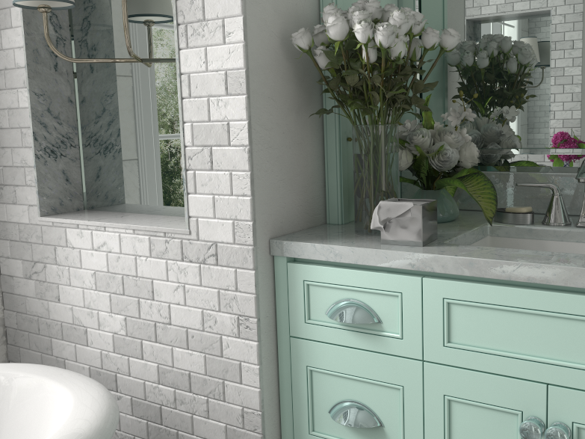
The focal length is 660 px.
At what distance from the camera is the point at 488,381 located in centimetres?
153

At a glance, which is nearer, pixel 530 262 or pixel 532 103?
pixel 530 262

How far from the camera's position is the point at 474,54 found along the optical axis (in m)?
2.16

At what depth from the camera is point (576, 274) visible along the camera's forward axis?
1.38m

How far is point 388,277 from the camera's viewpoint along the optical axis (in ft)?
5.40

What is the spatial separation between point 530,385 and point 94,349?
1.43 metres

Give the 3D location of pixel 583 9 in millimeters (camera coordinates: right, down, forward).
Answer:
(878, -633, 1946)

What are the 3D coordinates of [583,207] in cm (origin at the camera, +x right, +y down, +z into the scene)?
(82, -3, 184)

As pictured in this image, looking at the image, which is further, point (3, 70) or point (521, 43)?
point (3, 70)

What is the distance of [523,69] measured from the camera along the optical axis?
207 cm

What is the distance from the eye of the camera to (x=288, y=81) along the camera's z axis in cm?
187

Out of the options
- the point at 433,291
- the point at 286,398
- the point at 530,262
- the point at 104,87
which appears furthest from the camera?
the point at 104,87

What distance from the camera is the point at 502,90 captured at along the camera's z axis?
6.96 feet

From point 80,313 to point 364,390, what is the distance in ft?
3.44

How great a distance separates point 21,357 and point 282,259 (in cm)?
125

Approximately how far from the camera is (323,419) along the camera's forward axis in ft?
6.03

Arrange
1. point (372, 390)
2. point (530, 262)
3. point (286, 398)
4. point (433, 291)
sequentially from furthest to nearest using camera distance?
point (286, 398) > point (372, 390) > point (433, 291) > point (530, 262)

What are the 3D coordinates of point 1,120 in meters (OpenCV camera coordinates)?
(-1.02, -0.35, 2.37)

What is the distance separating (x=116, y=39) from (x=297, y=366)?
1.24 meters

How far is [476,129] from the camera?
7.19ft

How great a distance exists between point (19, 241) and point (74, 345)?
1.43 feet

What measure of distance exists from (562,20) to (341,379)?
1.27 m

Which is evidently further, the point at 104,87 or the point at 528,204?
the point at 104,87
